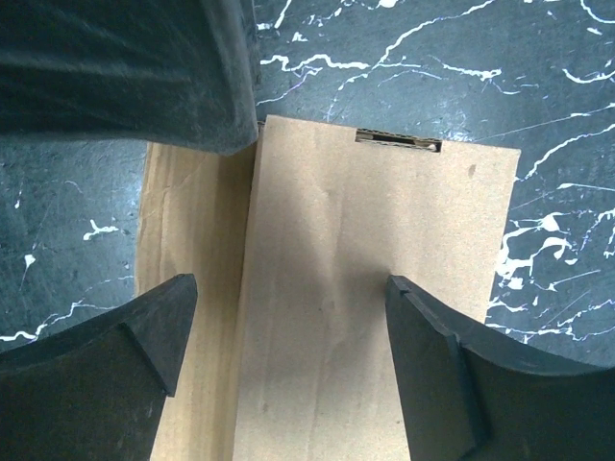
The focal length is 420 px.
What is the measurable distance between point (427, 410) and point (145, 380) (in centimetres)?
7.0

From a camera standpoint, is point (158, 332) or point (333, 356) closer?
point (158, 332)

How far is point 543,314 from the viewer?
0.21 metres

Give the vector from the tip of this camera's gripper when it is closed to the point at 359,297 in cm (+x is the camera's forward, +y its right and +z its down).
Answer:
(-0.2, 2.6, 0.4)

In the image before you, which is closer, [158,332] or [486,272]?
[158,332]

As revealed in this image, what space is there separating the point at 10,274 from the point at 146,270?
2.56 inches

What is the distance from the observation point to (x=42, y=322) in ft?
0.64

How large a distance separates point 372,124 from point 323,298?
3.44 inches

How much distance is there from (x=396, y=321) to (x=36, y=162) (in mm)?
165

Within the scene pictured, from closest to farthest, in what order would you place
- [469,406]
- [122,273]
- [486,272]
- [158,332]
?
[469,406] < [158,332] < [486,272] < [122,273]

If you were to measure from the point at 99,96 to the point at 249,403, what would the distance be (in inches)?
4.71

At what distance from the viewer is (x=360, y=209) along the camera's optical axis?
0.14m

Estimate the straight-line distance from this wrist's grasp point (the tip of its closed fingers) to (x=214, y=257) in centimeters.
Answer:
4.4

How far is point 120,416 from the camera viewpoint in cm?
9.0

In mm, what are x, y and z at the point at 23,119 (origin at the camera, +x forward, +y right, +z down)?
(68, -47, -18)

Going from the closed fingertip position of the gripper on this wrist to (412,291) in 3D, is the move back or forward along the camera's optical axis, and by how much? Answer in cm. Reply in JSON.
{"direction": "back", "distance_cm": 2.8}

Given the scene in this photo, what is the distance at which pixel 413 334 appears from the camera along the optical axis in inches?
4.32

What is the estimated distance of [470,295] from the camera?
15.1cm

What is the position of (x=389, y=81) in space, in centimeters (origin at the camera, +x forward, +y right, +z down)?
(18.6, 3.7, -6.7)

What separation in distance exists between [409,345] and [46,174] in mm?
168

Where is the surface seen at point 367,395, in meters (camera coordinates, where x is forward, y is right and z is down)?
(0.155, 0.023, 0.062)

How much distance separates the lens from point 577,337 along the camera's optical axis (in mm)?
219

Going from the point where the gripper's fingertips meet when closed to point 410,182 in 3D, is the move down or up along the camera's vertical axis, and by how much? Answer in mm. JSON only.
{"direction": "up", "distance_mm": 35}

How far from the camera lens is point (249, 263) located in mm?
142

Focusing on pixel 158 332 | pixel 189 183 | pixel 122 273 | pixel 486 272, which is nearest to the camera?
pixel 158 332

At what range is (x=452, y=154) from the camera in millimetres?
140

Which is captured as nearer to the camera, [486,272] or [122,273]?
[486,272]
